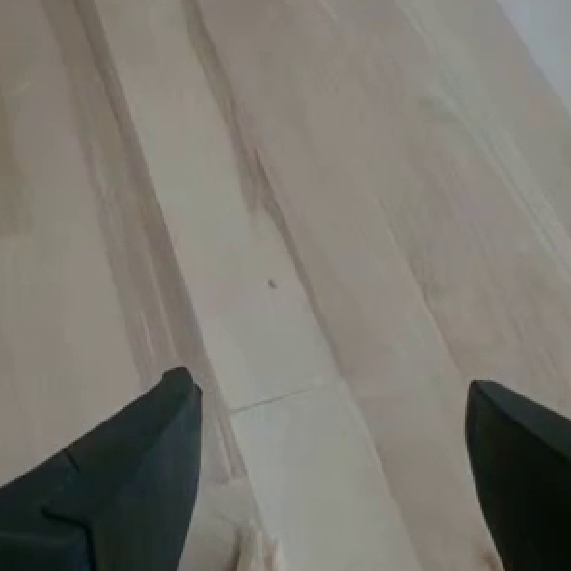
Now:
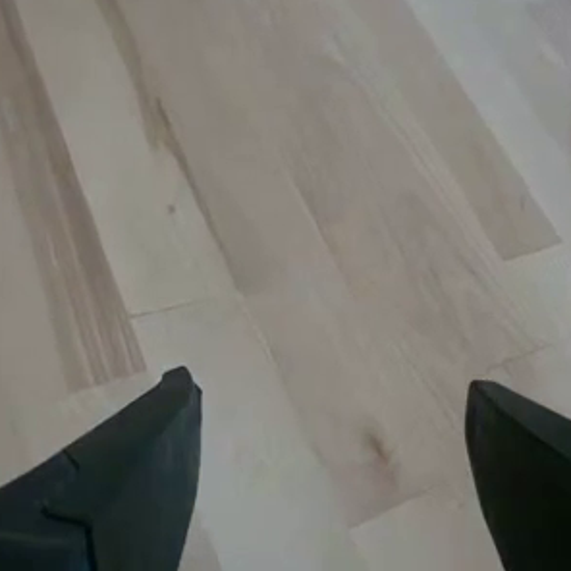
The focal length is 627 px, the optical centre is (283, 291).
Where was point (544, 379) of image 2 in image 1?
out of view
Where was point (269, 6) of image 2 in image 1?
[372, 44]
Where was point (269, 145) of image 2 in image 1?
[373, 206]
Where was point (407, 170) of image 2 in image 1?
[521, 232]
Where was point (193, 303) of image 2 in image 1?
[294, 393]
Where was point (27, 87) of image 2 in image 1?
[123, 146]
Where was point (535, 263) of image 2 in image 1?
out of view
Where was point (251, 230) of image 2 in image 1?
[355, 306]
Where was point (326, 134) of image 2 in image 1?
[434, 191]
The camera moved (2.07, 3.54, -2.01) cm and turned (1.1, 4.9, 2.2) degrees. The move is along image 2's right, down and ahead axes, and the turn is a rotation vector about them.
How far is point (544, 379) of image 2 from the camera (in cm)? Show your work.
In image 1: out of view, so can't triangulate
Depth ≈ 28.3 cm
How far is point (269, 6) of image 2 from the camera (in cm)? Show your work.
In image 1: (372, 44)
Lens distortion: small
Corrected for the turn = (372, 44) rotated by (-1.1, -4.9, -2.2) degrees = (308, 57)
Disparity in y = 57 − 6 = 51 px
Pixels from centre = 57 − 291 = -234 px
Depth = (focal length × move down − pixels from centre × move ahead) ÷ disparity = (627 × 3.54 − (-234) × (-2.01)) ÷ 51 = (2219.58 − 470.34) ÷ 51 = 1749.24 ÷ 51 = 34.3 cm
